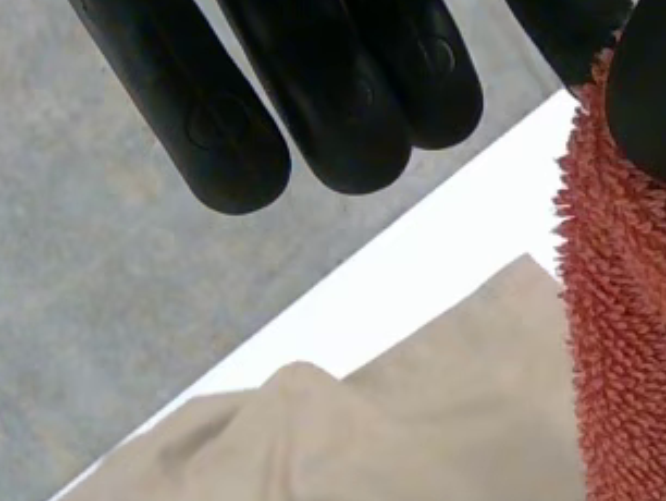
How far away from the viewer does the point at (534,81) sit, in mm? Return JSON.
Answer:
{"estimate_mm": 666}
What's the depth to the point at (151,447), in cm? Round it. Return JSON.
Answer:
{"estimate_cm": 44}
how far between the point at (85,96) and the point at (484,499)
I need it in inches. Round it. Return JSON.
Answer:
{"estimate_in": 16}
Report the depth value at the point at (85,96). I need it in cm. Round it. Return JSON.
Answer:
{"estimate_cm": 60}
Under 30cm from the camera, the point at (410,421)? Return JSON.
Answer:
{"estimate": false}
